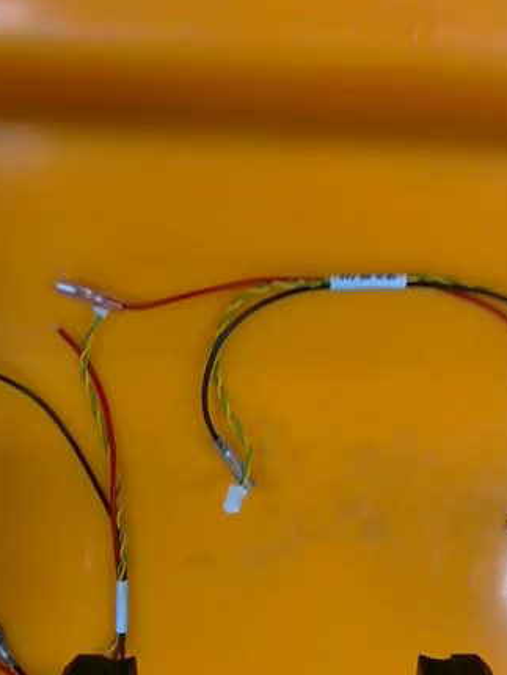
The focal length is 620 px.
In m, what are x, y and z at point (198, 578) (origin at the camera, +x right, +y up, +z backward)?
(-0.021, -0.092, -0.231)

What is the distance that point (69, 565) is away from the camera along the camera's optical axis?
0.765 ft

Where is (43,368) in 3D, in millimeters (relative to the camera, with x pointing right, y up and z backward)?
(-70, -10, -209)

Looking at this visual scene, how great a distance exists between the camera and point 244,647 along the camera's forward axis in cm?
24.0

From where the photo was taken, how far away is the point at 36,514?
22.7 cm

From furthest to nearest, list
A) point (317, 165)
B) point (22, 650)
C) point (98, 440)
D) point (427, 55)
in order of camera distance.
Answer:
point (22, 650) → point (98, 440) → point (317, 165) → point (427, 55)

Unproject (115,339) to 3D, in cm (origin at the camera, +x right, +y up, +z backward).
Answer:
(-4.5, -0.1, -20.4)

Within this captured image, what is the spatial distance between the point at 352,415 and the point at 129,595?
11.4cm

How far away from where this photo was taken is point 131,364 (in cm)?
20.6

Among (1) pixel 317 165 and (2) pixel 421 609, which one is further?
(2) pixel 421 609

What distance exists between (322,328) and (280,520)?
0.242 ft

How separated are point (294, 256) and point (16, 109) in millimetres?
91

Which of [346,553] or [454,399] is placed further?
[346,553]

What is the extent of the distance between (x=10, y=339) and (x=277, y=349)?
0.288 feet

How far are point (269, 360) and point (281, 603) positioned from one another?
0.10 metres

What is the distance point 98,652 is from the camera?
250 mm

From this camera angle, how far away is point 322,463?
0.21m

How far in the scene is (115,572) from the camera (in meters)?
0.23

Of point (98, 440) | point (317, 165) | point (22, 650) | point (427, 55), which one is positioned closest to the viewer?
point (427, 55)

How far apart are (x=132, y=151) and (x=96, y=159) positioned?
1.1 cm

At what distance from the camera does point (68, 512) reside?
0.742 feet

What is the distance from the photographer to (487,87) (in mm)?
123

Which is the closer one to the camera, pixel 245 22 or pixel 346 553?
pixel 245 22
